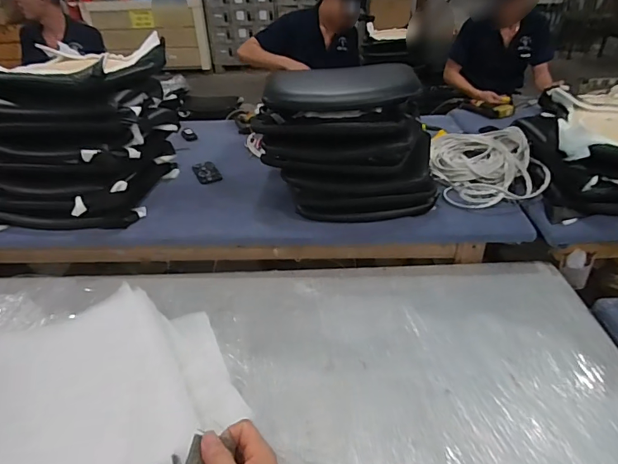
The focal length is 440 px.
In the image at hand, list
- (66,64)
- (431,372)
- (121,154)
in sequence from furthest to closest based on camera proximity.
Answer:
(66,64), (121,154), (431,372)

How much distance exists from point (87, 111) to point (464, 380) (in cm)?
124.3

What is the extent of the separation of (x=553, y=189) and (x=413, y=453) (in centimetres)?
90.3

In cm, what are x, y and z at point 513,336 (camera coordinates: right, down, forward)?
(51.3, 26.1, 109.1)

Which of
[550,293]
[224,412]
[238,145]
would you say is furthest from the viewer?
[238,145]

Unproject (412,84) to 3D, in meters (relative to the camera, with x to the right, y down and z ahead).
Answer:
(0.289, -0.413, 1.220)

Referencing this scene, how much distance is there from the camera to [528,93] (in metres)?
2.378

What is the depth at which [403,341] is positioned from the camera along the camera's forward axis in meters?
1.108

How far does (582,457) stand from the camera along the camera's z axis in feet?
2.760

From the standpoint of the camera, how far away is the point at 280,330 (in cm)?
115.7

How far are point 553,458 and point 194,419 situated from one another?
0.706 metres

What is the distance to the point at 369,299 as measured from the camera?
1.232 meters

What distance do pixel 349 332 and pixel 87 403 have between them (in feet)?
2.030

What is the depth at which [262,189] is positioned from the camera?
150.3cm

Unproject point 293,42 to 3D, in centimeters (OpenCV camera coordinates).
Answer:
(-7.8, -96.0, 220.9)

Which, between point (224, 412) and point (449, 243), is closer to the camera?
point (224, 412)

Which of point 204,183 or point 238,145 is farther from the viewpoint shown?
point 238,145

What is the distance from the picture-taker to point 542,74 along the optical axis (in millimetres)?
2216

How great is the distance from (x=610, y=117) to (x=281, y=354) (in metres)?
1.280

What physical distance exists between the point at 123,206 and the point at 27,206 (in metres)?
0.285

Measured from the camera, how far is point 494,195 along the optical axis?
137.6 cm

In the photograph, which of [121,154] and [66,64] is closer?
[121,154]

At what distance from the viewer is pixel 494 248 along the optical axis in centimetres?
205.0
